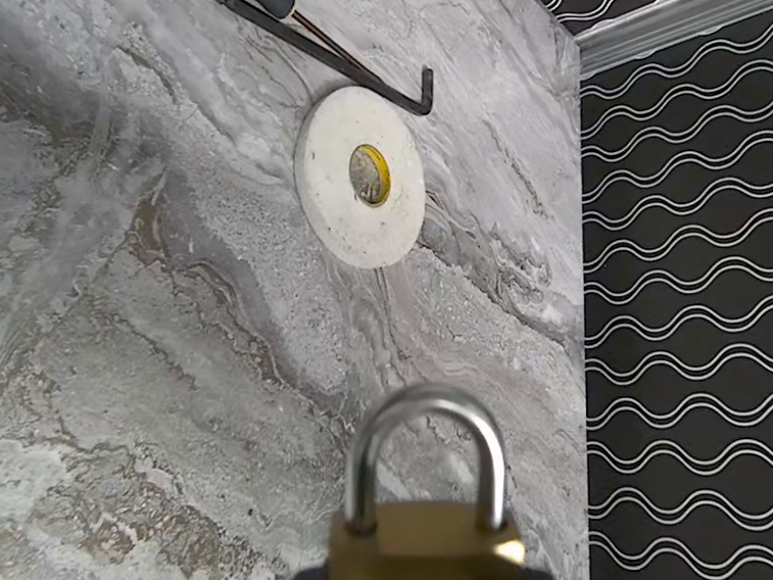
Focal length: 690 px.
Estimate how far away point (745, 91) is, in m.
0.735
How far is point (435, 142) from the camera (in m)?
0.564
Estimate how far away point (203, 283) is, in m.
0.373
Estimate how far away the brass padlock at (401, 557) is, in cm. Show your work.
Real size ≈ 2.4 cm
Edge pixels: (329, 557), (523, 557)
Apparent size = 523 - 329 = 194 px
Depth = focal length × real size / apparent size = 690 × 2.4 / 194 = 8.5 cm
